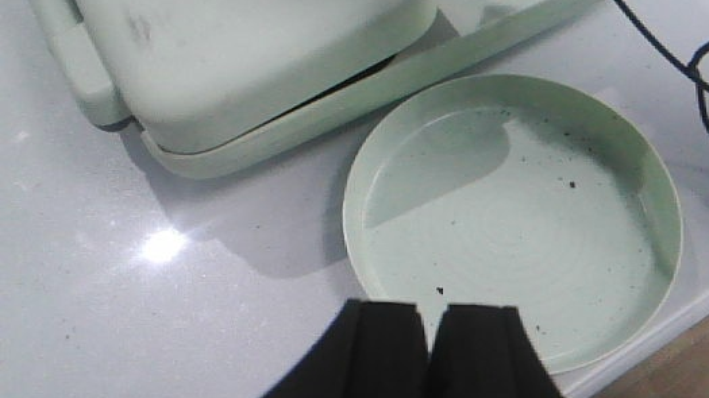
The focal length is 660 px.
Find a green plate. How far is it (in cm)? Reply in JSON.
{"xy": [500, 189], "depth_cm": 38.6}
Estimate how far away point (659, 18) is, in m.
0.46
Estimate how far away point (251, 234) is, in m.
0.38
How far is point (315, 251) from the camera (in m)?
0.37
